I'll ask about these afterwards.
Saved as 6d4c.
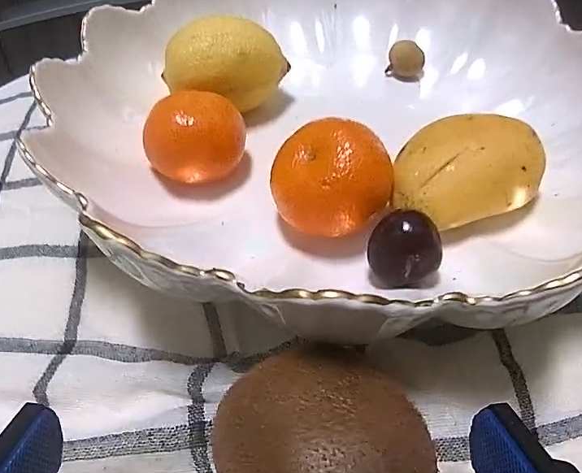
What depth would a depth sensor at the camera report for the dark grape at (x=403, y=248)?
17.0 centimeters

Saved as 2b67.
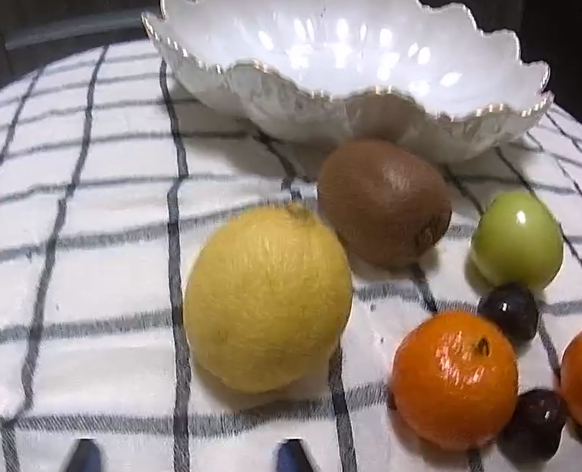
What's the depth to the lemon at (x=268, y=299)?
12.2 centimeters

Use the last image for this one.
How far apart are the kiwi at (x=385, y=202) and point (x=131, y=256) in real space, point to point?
11.5 centimeters

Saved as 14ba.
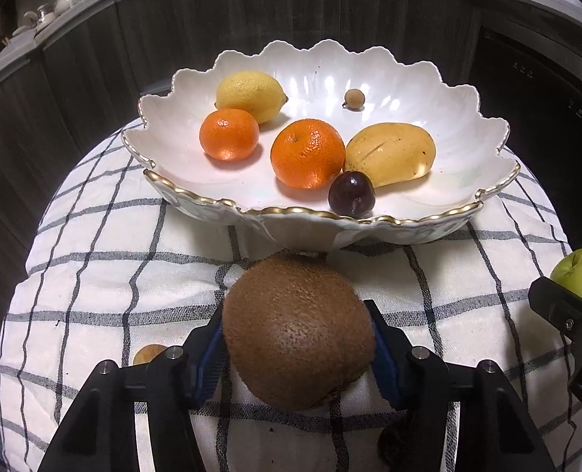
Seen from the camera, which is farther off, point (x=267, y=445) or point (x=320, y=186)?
point (x=320, y=186)

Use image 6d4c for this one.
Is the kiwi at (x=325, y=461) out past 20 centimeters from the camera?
nope

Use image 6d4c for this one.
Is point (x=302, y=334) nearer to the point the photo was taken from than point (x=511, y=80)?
yep

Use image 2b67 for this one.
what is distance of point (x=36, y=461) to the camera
11.8 centimeters

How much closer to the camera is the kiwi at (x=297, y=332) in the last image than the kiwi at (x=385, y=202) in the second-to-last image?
11.0 centimeters

